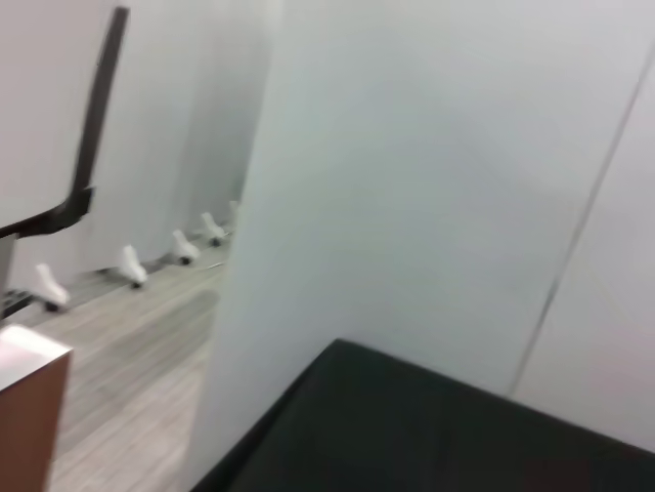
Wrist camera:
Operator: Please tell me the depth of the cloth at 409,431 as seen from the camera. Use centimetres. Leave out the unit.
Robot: 61.2
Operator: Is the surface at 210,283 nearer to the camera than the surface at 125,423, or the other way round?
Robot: surface at 125,423
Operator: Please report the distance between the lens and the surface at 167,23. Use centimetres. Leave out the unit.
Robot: 200.3
